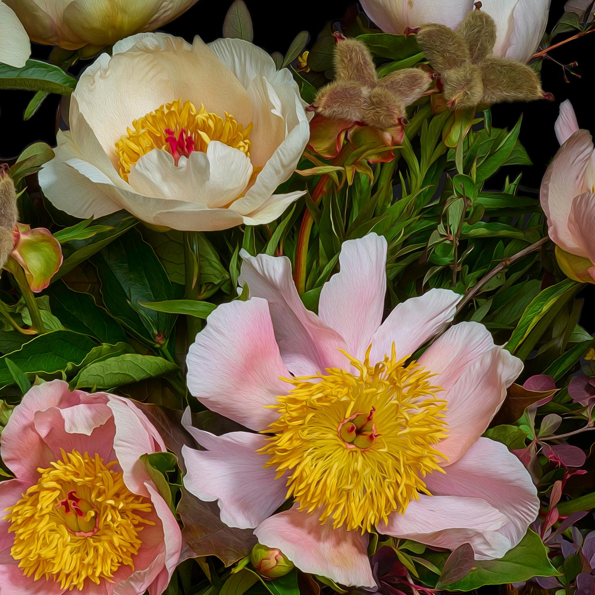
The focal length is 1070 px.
Input: Not the length, the width: how wide is the white peony at top edge at (196, 171)?
Output: 10.8 cm
Input: Not the length, the width: how wide is the pink petal at (238, 364)?
Output: 5.0 cm
Input: Not the length, the width: how wide is the pink peony flower at (354, 419)?
Output: 15.9 cm
Input: Range to the fuzzy tan seed pod at (509, 81)?
Output: Roughly 46.9 cm.
Input: Tell me how long the cream colored petal at (155, 83) is, end to end.
Output: Estimated 7.1 cm.
